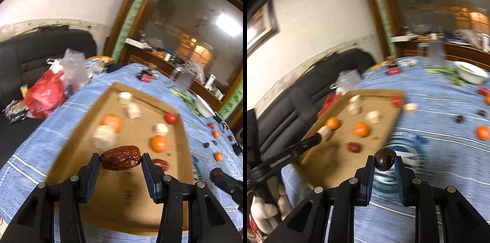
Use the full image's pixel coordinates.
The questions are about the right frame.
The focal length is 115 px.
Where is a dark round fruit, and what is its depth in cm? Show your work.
Position in the image: (385, 161)
Edge pixels: (385, 147), (386, 171)
Span in pixels = sqrt((386 - 385)**2 + (171 - 147)**2) = 24 px
Physical span ~ 2.6 cm
Distance = focal length * physical span / span in pixels = 115 * 2.6 / 24 = 12.5 cm
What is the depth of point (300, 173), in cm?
18.8
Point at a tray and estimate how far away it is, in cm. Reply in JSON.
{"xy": [332, 160], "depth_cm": 23.2}
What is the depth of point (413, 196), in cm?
6.7
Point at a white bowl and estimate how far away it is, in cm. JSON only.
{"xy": [471, 74], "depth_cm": 28.2}
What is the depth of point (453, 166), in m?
0.17
